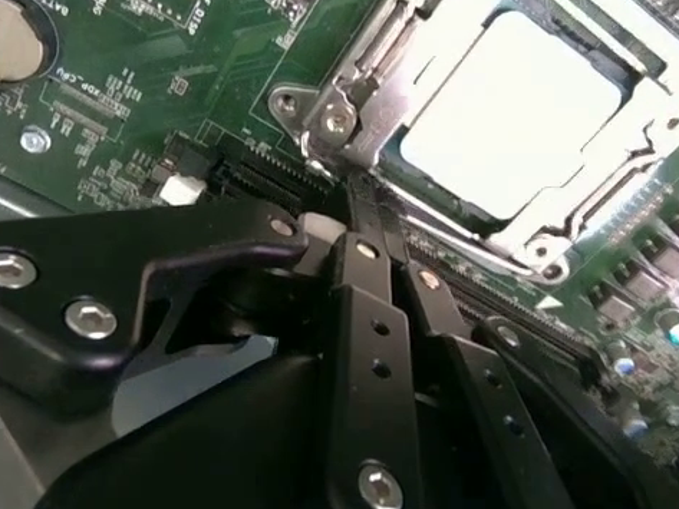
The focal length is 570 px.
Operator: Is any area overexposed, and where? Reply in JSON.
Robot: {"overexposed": true, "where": "the square metal plate and its frame at the upper right"}
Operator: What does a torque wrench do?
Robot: It tightens a bolt or nut to a set amount of turning force.
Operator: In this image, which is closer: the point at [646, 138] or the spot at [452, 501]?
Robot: spot at [452, 501]
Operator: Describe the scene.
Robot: A black multi-fingered robotic hand reaches over a green circuit board. Near the top right is a square, very bright metal plate held in a silver metal frame. Long dark slots run diagonally beside it, and part of a round, coin-like silver object shows in the top left corner.
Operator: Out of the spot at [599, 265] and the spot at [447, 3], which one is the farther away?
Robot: spot at [599, 265]
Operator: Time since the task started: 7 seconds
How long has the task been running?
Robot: 7 seconds
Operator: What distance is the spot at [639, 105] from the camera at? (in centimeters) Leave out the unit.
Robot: 14.0
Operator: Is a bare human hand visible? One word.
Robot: No
